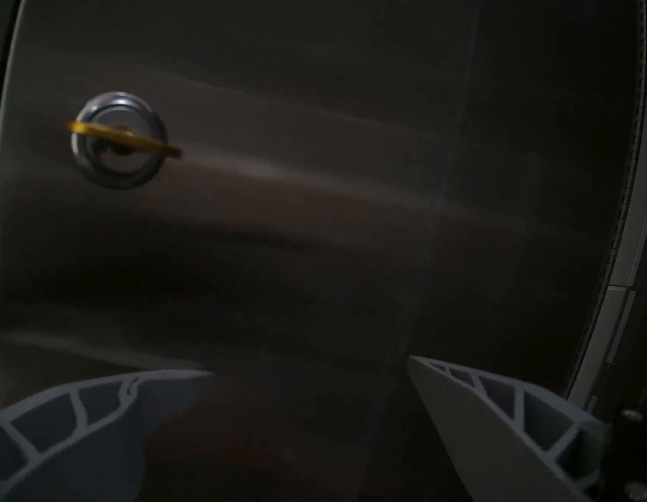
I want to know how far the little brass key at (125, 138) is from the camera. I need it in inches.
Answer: Approx. 3 in.
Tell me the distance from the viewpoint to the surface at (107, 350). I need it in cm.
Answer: Approx. 9 cm.
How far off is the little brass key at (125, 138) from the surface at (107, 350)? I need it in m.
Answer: Approx. 0.06 m.
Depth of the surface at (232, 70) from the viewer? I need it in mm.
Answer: Approx. 91 mm.
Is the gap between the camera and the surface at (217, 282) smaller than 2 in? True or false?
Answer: False.
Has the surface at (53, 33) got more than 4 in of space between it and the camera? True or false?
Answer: False.
